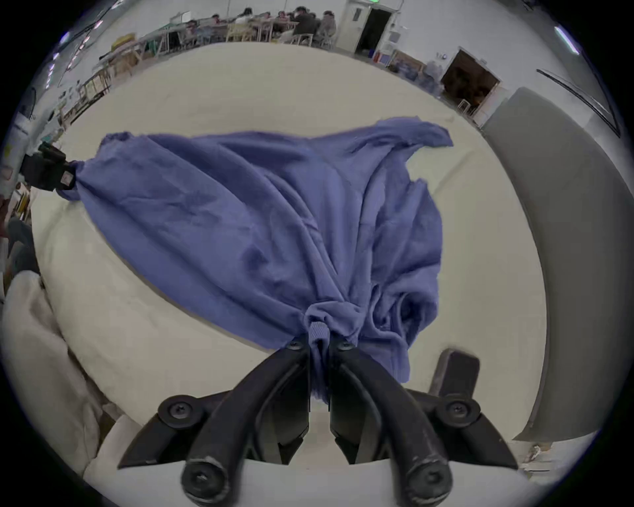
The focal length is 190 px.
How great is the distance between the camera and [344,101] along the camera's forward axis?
0.952 ft

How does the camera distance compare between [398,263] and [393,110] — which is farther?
[393,110]

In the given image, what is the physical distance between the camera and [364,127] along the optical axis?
0.767 ft

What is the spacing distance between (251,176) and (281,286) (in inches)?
3.06

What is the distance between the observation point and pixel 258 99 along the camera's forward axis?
0.781 feet

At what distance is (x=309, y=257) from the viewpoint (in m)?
0.112

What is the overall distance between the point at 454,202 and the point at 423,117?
348 millimetres

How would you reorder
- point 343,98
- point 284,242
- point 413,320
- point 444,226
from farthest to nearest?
1. point 343,98
2. point 444,226
3. point 413,320
4. point 284,242

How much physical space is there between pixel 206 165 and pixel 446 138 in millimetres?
492

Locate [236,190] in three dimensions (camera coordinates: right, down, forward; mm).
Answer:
(-57, -45, 121)

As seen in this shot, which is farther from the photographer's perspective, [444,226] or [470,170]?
[470,170]

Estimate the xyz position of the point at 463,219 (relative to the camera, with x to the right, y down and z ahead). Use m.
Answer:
(0.221, -0.051, 0.225)

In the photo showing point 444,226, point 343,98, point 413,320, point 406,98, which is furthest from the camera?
point 406,98

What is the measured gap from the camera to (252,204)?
0.120m

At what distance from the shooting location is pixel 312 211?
126 mm

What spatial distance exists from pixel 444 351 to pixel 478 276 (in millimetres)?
122

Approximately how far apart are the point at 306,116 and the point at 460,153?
39.2cm

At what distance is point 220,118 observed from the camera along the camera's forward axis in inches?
7.94

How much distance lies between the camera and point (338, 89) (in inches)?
12.60

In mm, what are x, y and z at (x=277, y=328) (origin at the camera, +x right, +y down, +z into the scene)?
(-23, 44, 102)

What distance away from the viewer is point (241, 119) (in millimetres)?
207

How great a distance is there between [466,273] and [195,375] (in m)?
0.299

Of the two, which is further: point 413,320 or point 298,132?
point 298,132
